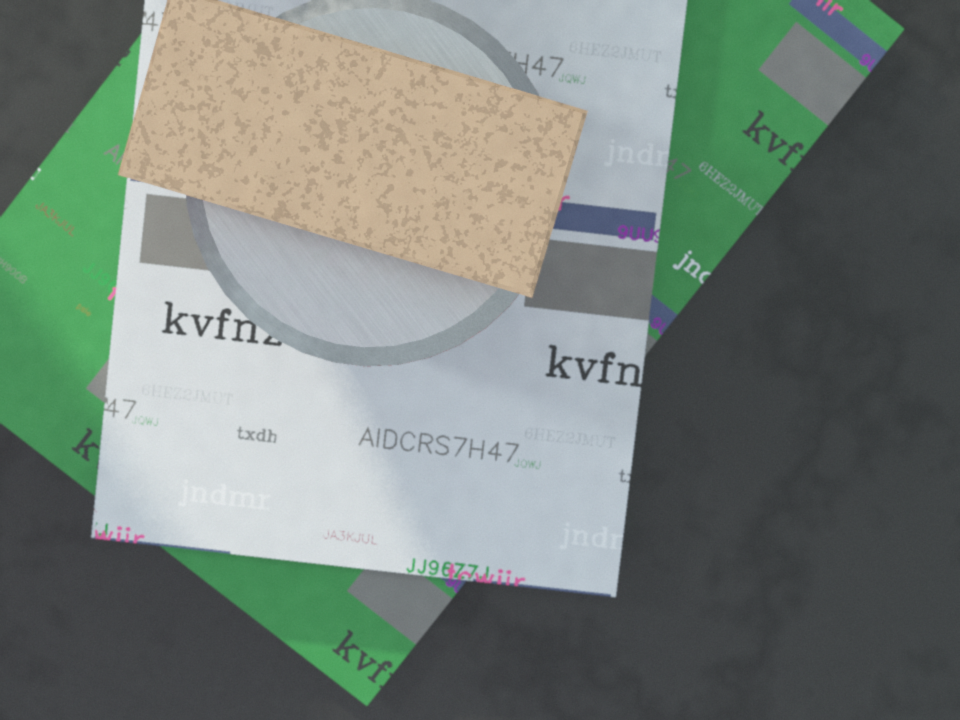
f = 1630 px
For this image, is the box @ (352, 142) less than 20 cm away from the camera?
No

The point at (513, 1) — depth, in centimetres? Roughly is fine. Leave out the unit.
43

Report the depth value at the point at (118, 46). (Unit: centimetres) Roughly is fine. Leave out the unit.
45

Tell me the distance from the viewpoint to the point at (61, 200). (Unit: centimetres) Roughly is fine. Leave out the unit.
44

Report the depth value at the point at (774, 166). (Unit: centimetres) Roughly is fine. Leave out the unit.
44

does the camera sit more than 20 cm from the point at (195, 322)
Yes

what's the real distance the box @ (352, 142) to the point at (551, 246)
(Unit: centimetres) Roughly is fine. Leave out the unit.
15

